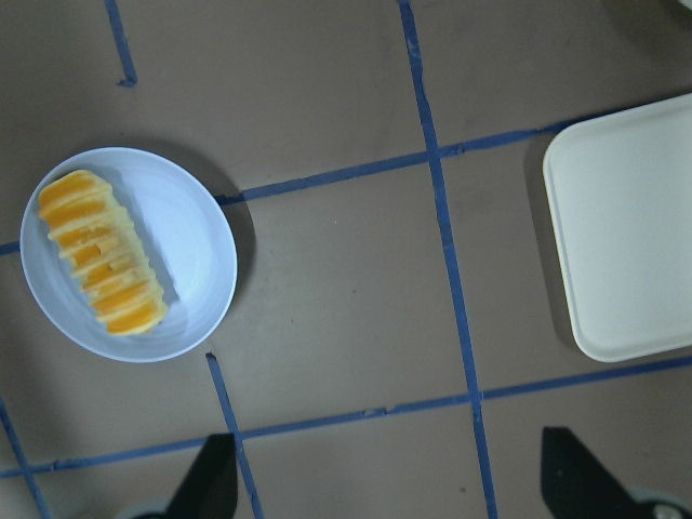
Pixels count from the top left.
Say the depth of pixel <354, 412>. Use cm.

50.2 centimeters, roughly.

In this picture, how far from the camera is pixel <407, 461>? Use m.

Roughly 0.512 meters from the viewpoint.

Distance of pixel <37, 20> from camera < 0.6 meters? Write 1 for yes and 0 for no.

1

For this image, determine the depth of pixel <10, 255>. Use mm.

The camera is 488 millimeters from pixel <10, 255>.

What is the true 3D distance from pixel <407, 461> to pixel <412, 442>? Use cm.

About 2.2 centimeters apart.

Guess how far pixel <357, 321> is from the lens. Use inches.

I'd estimate 18.9 inches.

